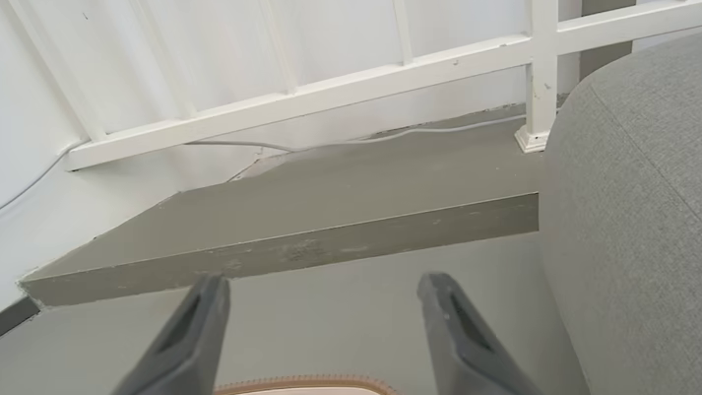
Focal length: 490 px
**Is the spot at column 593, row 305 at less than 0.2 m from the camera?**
no

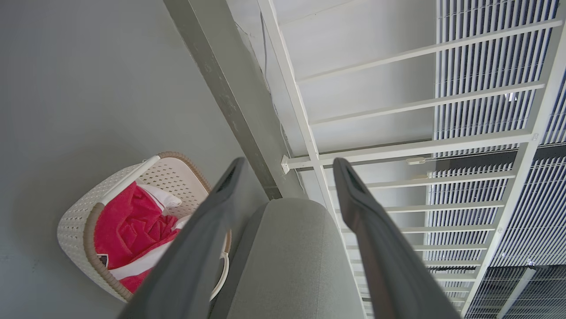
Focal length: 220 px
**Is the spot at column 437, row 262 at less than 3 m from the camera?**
yes

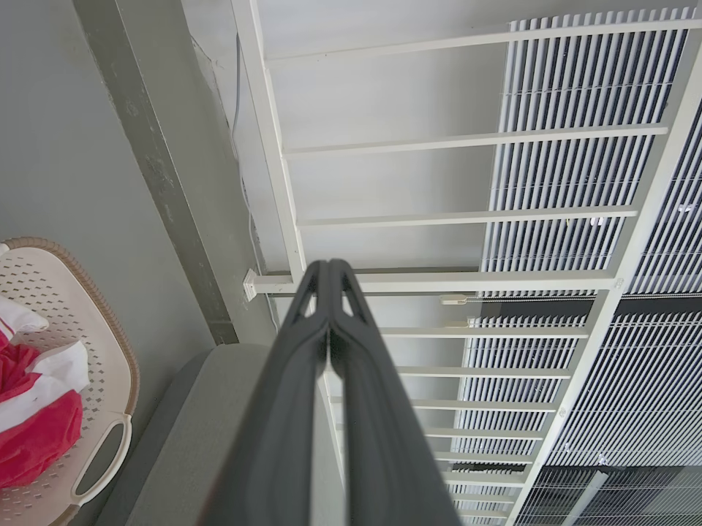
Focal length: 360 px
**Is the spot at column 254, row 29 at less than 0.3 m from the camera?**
no

